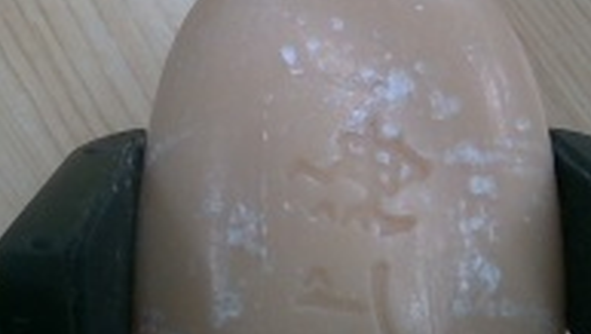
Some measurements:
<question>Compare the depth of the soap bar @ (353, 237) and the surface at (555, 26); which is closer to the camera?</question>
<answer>the soap bar @ (353, 237)</answer>
